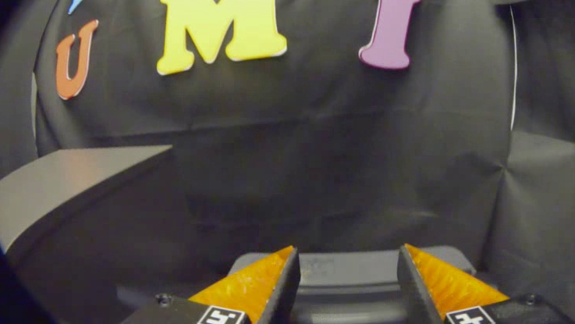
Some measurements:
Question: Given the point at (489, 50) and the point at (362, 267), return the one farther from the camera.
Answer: The point at (489, 50).

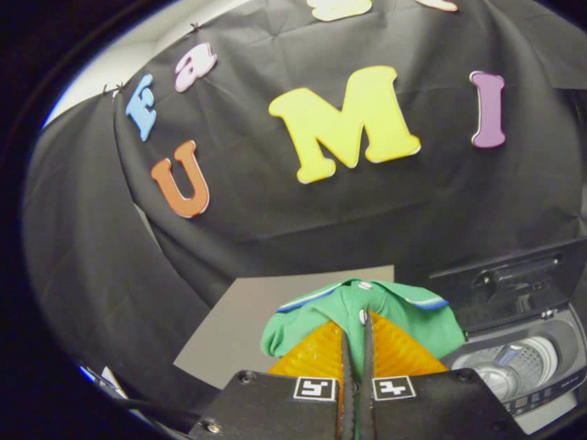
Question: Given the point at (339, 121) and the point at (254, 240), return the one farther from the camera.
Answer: The point at (254, 240).

